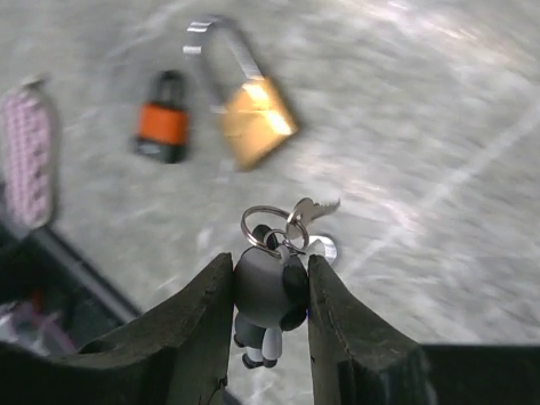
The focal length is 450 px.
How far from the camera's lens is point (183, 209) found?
15.46 inches

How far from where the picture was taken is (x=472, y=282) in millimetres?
258

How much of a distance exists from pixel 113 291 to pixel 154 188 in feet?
0.458

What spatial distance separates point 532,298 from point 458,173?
79 mm

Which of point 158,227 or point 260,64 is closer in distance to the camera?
point 260,64

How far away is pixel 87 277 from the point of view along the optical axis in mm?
502

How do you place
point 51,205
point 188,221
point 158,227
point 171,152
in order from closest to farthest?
point 171,152 → point 188,221 → point 158,227 → point 51,205

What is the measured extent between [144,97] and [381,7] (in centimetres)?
22.4

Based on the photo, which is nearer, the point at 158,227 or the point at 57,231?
the point at 158,227

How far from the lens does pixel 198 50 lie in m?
0.355

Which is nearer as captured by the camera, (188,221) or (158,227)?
(188,221)

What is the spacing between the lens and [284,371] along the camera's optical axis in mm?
352

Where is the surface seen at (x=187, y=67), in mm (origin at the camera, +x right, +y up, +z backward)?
(-66, 108, -365)

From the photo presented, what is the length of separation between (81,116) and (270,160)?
23.7cm

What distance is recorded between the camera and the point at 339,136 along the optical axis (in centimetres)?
29.5

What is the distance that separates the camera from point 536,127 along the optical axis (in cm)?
22.8

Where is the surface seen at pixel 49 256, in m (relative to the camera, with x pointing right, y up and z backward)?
(-0.260, -0.063, -0.537)

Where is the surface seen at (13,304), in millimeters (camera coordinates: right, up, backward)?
(-330, -131, -584)

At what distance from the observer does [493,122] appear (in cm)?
23.9

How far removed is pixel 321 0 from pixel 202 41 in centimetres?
10.6

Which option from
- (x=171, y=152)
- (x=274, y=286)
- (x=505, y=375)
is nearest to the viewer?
(x=505, y=375)

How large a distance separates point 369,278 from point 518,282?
9.1 centimetres

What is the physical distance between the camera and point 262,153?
1.037 ft
